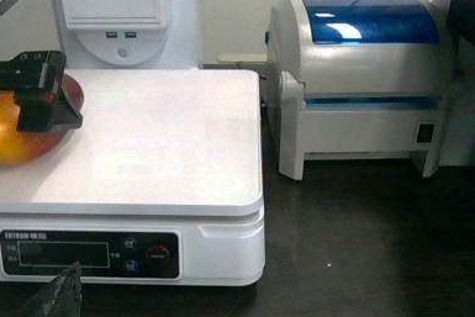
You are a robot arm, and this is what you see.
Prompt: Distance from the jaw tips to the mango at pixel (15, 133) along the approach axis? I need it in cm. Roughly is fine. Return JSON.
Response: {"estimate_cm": 26}

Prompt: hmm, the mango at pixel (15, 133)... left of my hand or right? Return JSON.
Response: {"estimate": "left"}

